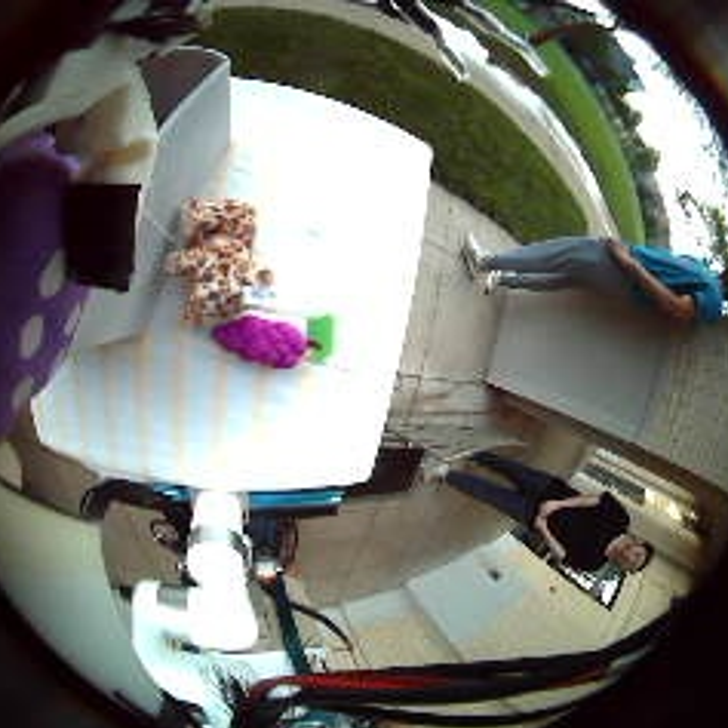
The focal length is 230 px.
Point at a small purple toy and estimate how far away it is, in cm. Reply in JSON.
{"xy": [274, 345], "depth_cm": 28.0}
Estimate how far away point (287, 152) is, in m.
0.29
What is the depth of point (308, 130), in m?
0.29
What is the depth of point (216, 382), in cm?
31.1
